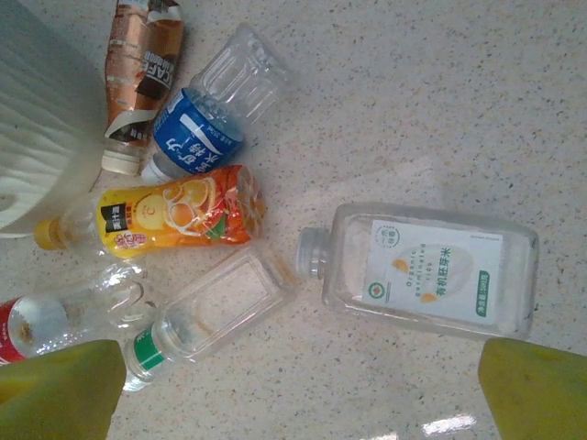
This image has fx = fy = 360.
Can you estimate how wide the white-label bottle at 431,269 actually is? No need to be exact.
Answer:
roughly 8 cm
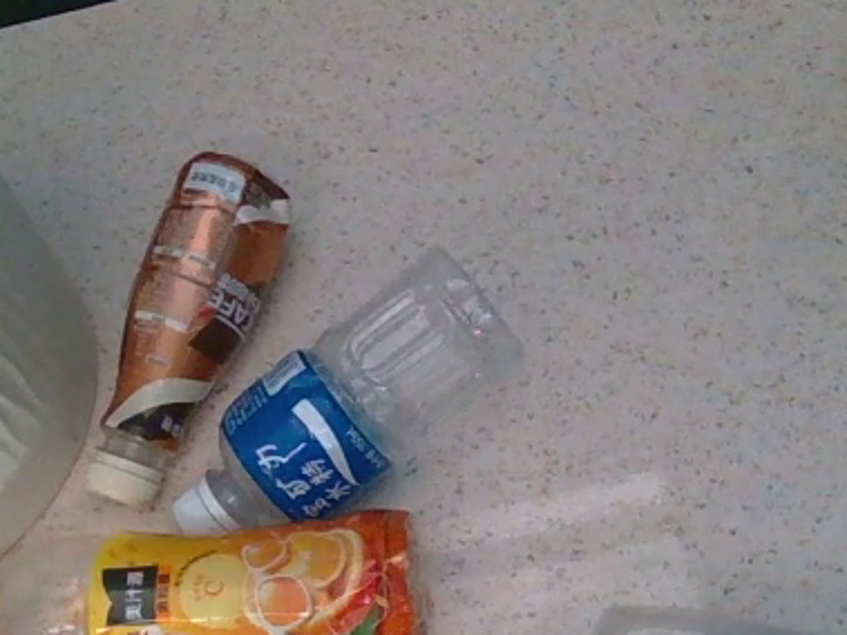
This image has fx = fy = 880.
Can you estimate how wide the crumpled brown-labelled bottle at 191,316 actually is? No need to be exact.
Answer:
roughly 5 cm
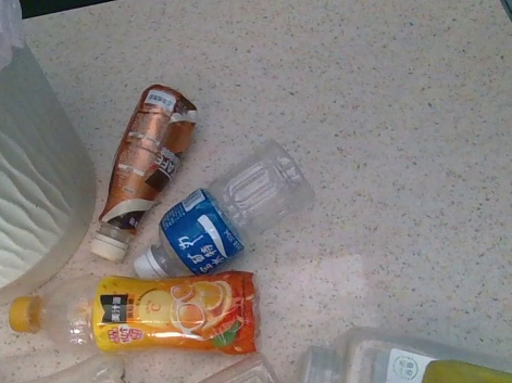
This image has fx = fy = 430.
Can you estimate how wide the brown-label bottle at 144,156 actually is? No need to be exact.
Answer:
roughly 5 cm
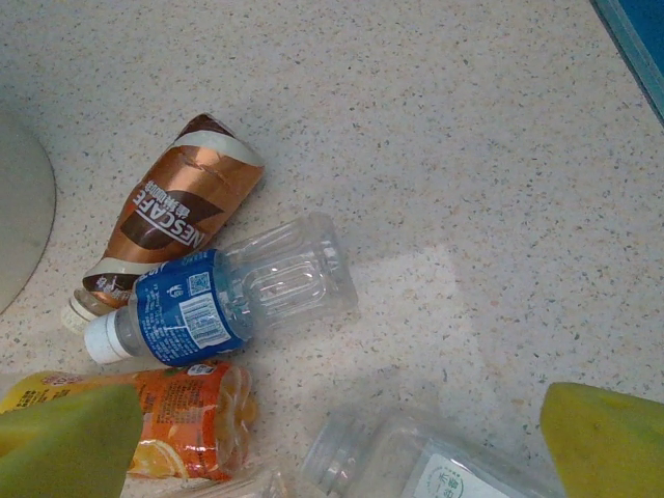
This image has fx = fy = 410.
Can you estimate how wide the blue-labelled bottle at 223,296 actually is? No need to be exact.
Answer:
roughly 6 cm
